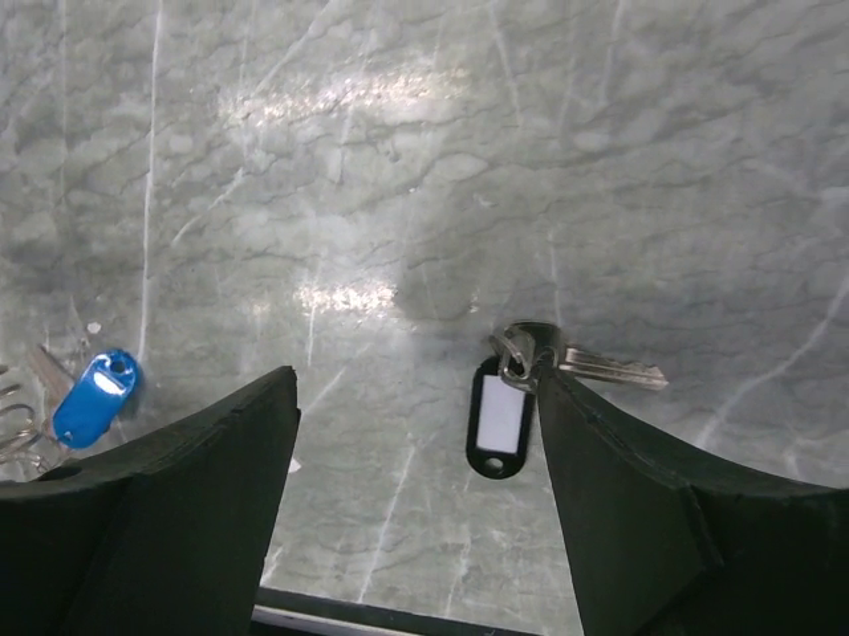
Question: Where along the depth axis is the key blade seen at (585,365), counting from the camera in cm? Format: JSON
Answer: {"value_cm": 16.9}

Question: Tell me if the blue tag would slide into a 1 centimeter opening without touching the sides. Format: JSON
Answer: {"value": false}

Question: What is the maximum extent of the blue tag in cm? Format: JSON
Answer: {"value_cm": 4.4}

